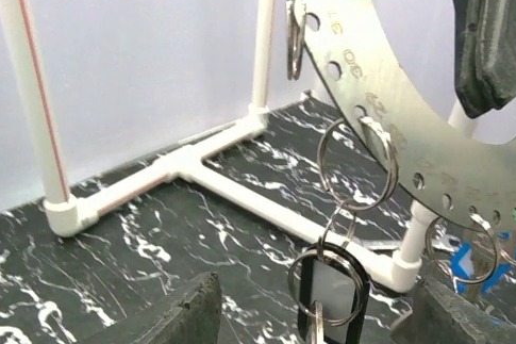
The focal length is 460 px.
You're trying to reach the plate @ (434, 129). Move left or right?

Easy: right.

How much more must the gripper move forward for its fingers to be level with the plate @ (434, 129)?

Approximately 1.5 centimeters.

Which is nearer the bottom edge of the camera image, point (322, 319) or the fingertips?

Point (322, 319) is closer to the bottom edge than the fingertips.

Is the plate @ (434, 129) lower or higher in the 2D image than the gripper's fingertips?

In the 2D image, the plate @ (434, 129) appears higher than the gripper's fingertips.

